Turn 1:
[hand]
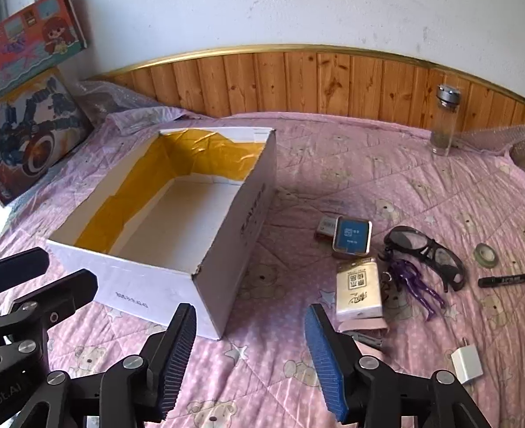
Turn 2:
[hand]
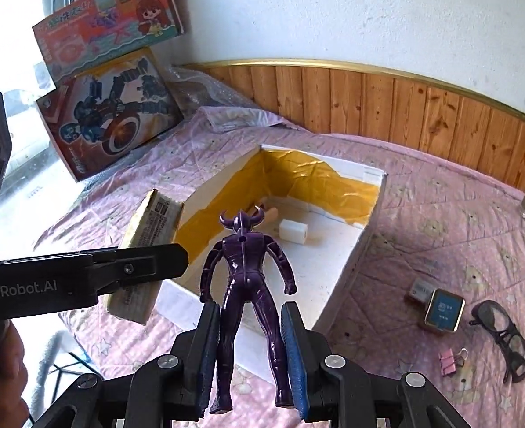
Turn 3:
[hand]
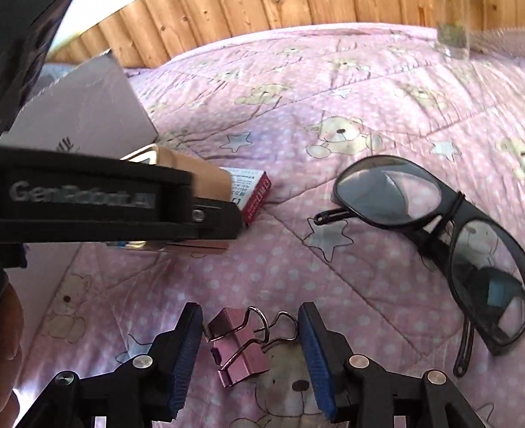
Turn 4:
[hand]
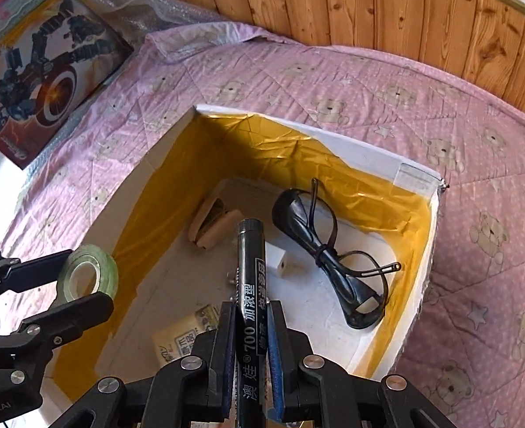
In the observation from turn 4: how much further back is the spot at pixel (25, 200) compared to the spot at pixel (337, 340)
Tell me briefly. 0.205 m farther.
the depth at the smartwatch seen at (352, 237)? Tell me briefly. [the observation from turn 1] I'd say 0.328 m.
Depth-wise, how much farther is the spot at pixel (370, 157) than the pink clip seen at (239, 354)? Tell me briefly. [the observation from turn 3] Roughly 0.058 m farther from the camera.
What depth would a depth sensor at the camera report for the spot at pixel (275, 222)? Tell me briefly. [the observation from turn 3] Depth: 0.164 m.
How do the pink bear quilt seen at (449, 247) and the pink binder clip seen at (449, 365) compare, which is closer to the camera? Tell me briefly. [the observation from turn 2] The pink binder clip.
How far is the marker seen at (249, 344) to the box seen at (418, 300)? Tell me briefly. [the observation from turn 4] The distance is about 0.090 m.
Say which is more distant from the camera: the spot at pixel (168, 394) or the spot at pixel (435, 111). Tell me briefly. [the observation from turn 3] The spot at pixel (435, 111) is further.
